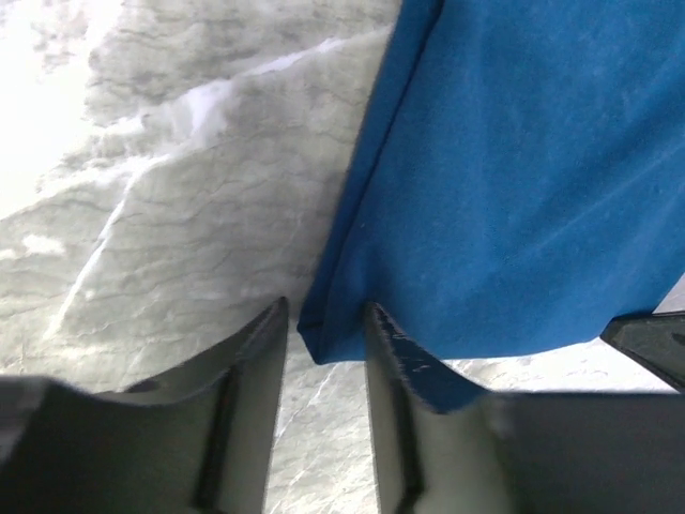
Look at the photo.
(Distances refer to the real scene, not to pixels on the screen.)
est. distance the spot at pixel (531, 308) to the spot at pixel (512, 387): 3 inches
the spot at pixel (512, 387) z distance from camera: 10 inches
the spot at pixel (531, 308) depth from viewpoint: 8 inches
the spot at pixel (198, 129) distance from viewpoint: 4 inches
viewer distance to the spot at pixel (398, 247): 6 inches
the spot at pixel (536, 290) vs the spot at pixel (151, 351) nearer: The spot at pixel (151, 351)
